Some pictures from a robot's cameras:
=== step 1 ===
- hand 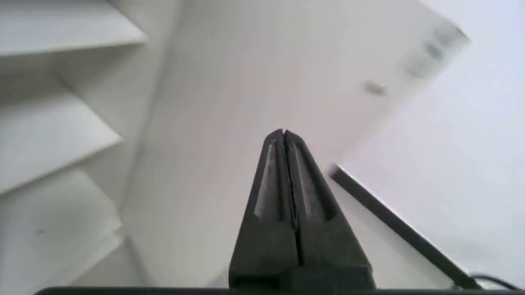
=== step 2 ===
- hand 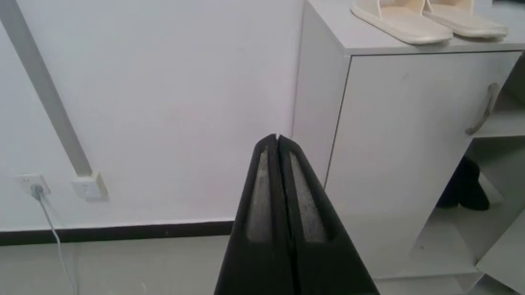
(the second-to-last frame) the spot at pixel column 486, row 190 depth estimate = 22.9 inches
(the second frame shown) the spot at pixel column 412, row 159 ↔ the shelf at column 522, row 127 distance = 10.5 inches
